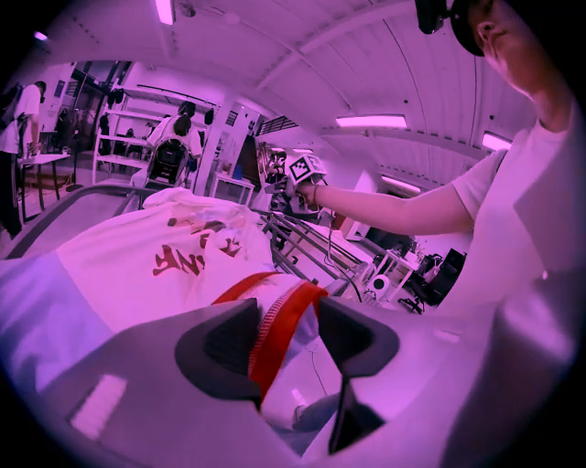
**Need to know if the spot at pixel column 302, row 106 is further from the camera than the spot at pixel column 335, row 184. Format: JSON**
{"value": false}

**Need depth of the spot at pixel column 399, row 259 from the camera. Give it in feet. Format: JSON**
{"value_ft": 6.4}

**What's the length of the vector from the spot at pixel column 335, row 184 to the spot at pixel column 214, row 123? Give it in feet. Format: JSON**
{"value_ft": 12.6}

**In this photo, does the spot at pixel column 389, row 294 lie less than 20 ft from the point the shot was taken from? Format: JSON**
{"value": true}

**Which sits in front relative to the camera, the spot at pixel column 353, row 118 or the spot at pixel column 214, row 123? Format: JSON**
{"value": "spot at pixel column 353, row 118"}

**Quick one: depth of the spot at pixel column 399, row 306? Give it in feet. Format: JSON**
{"value_ft": 6.4}

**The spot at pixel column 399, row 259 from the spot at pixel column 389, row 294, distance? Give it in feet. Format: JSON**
{"value_ft": 2.9}

